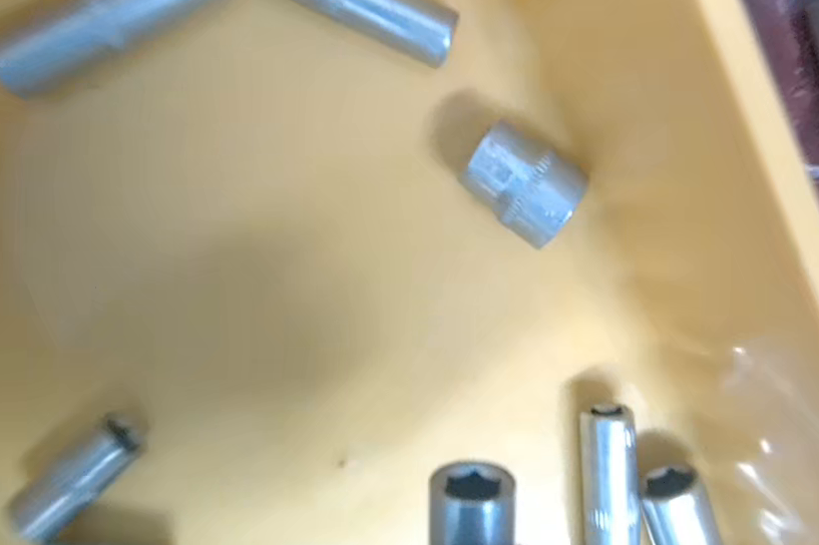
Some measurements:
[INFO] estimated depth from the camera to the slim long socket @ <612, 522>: 14.4 centimetres
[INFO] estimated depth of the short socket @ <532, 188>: 13.5 centimetres
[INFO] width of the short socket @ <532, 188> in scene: 2.3 centimetres
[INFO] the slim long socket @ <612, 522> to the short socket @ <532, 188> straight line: 6.9 centimetres
